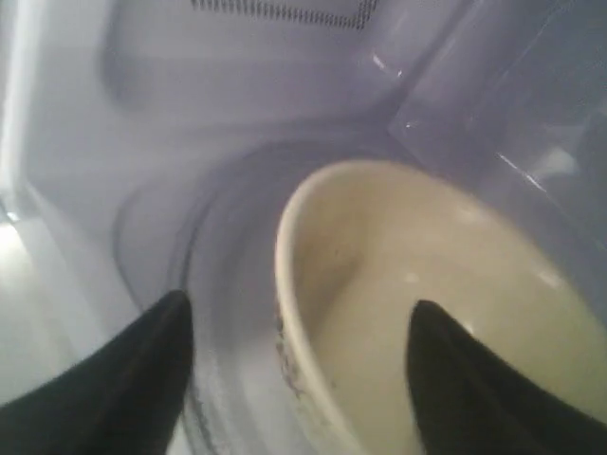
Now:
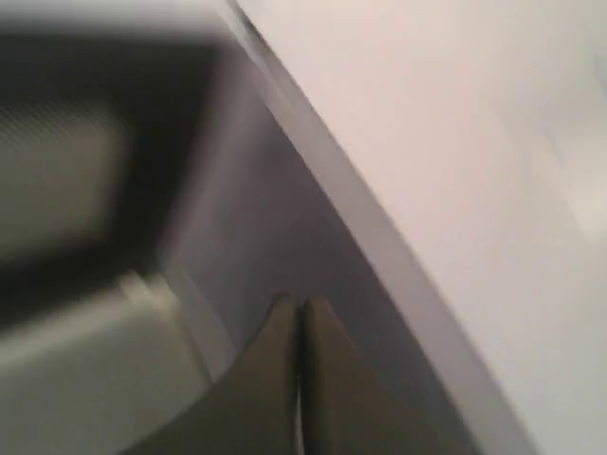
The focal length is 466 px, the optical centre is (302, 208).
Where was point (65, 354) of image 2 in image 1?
out of view
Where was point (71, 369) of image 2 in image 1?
out of view
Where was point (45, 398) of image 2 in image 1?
out of view
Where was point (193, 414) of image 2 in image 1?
on the gripper
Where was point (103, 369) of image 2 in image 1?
out of view
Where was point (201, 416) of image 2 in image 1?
on the gripper
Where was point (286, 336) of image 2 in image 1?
on the gripper
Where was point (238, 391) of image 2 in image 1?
on the gripper
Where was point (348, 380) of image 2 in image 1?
on the gripper
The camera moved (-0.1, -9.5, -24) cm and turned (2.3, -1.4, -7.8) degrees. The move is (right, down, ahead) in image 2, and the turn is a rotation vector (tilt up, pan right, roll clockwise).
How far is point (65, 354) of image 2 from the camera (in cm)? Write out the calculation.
Match in image 1: out of view, so can't triangulate
Depth by eye ≈ 38.7 cm
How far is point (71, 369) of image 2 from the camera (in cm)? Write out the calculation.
Match in image 1: out of view, so can't triangulate
Depth by eye ≈ 38.3 cm
